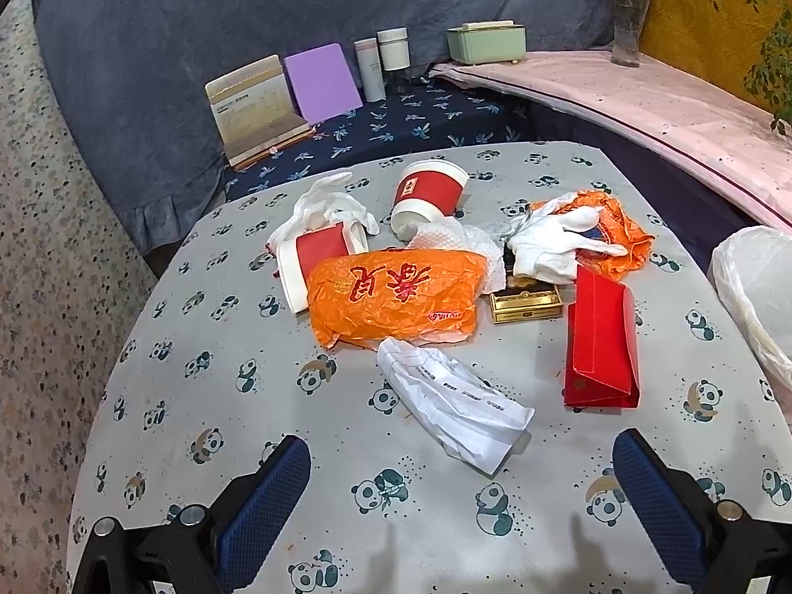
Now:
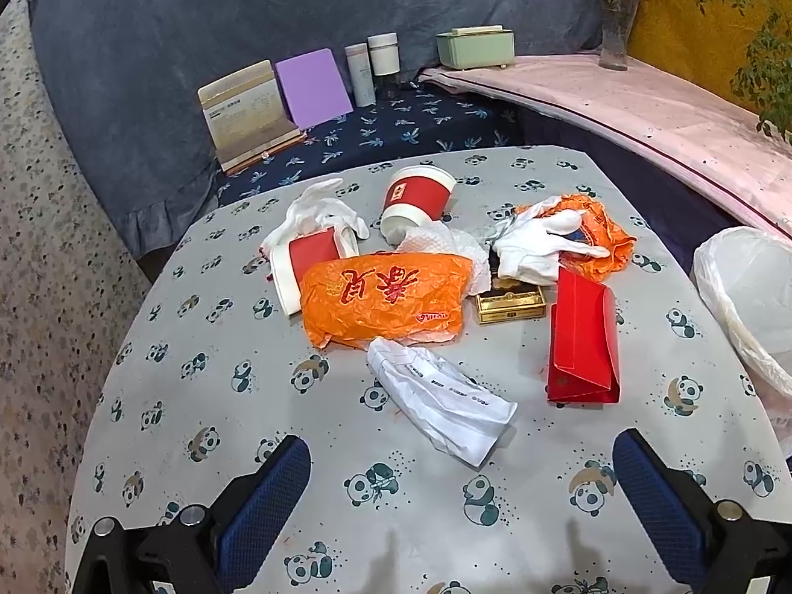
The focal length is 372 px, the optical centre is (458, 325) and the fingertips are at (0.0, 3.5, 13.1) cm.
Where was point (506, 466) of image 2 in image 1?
[521, 473]
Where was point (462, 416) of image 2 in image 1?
[476, 422]
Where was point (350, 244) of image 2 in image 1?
[360, 240]
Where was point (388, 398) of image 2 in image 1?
[398, 401]
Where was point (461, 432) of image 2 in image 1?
[474, 438]
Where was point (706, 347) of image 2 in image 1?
[725, 350]
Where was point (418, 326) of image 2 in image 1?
[430, 325]
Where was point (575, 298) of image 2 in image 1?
[594, 298]
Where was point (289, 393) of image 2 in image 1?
[295, 394]
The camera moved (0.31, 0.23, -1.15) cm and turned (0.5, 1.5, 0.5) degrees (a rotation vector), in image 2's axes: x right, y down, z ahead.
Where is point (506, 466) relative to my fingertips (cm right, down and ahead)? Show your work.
In image 1: (521, 473)
Lens distortion: too large to triangulate
Depth: about 22.6 cm
Right of the camera: about 3.1 cm
Down from the camera: about 9.0 cm
From the fingertips = (right, down, depth) - fingertips = (3.1, 9.0, 22.6) - (0.0, 3.5, 13.1) = (3.1, 5.5, 9.5) cm
Would closing now pinch that exact spot? no
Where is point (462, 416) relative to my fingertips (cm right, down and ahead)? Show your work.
In image 1: (476, 422)
Lens distortion: small
With the camera's turn undone = (476, 422) rotated by (-0.5, -1.5, -0.5) degrees = (467, 425)
Disparity in y = 425 - 416 = 9 px, too small to triangulate
Depth: about 22.1 cm
Right of the camera = (x - centre x) * depth / focal length = (462 - 458) * 22.1 / 372 = 0.2 cm
Down from the camera = (y - centre y) * depth / focal length = (416 - 325) * 22.1 / 372 = 5.4 cm
From the fingertips = (right, down, depth) - fingertips = (0.2, 5.4, 22.1) - (0.0, 3.5, 13.1) = (0.2, 1.9, 9.0) cm
Would closing now pinch that exact spot? no
